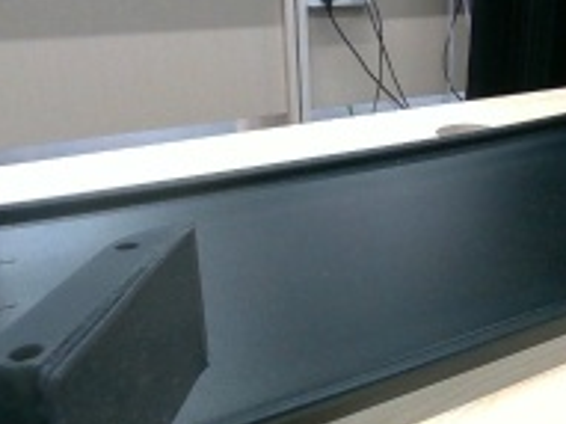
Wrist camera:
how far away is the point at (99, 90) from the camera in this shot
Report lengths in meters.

1.449 meters

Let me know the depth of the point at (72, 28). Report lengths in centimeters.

139.5 centimeters

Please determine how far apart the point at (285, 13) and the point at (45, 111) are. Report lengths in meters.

0.546 meters

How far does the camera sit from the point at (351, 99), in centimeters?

163.5 centimeters

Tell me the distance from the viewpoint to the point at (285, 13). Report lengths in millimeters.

1496 millimeters

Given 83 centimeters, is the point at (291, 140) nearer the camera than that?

Yes

